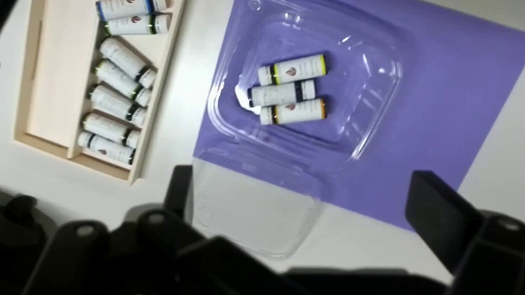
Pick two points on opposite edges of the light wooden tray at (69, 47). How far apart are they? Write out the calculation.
True size ~ 19.1 cm
Edge pixels: (26, 32), (167, 70)
Size in the image = sqrt((167 - 26)**2 + (70 - 32)**2) = 146 px
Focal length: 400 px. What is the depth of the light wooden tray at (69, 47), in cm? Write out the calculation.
Depth = focal length * true size / size in the image = 400 * 19.1 / 146 = 52.3 cm
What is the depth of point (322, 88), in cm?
48.2
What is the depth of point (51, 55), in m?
0.53
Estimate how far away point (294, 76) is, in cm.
46.1
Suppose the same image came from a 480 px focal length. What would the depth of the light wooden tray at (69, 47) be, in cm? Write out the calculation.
Depth = focal length * true size / size in the image = 480 * 19.1 / 146 = 62.8 cm
